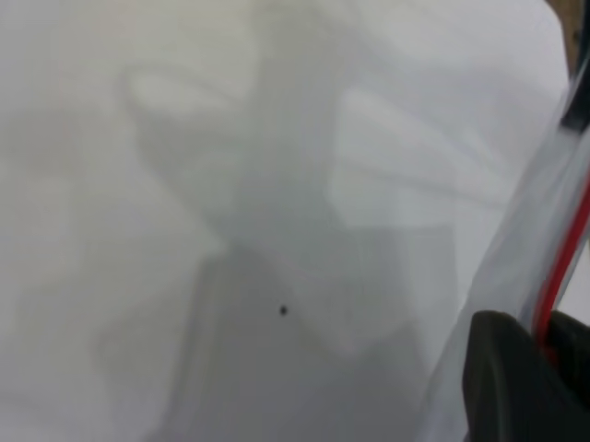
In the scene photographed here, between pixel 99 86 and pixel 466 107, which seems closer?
pixel 99 86

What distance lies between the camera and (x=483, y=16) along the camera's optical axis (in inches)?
22.45

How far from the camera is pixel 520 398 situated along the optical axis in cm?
9.2

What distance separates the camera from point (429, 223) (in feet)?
1.304

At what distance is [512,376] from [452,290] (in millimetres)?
291

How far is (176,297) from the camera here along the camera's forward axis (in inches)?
10.73

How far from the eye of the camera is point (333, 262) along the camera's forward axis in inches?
13.12

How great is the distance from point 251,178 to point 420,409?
16.6 centimetres

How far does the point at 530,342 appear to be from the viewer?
0.359 feet

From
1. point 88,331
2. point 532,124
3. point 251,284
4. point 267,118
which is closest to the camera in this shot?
point 88,331

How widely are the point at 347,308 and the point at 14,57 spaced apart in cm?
21.9

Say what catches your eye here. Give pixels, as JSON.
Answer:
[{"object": "red zipper", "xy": [557, 286]}]

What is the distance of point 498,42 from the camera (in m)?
0.563

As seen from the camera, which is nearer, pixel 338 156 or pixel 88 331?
pixel 88 331

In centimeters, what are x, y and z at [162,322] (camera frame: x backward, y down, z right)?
(-26.4, 4.4, -6.5)

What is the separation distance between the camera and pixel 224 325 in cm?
28.0

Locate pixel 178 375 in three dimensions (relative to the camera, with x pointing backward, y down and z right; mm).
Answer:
(-258, 67, -56)

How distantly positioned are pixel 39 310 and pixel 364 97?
273mm
